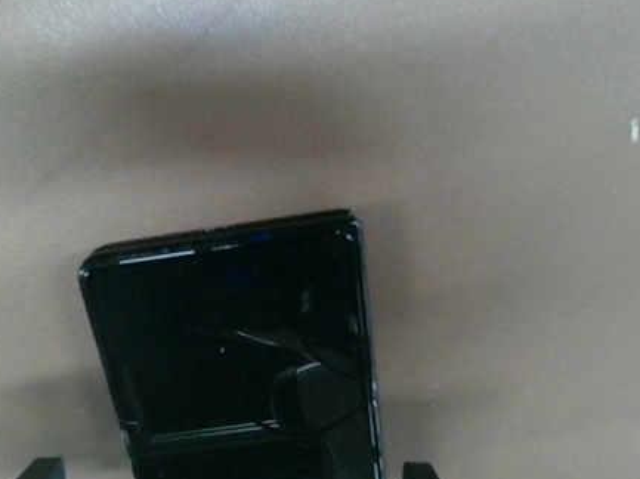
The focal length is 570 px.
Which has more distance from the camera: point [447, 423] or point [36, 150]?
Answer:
point [447, 423]
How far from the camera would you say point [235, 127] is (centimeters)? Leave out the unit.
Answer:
13.8
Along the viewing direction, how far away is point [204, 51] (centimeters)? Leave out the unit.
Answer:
13.2
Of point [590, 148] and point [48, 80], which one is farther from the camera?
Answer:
point [590, 148]
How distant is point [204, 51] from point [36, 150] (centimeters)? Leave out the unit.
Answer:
4.7
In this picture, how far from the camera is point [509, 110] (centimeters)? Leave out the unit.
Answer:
14.5
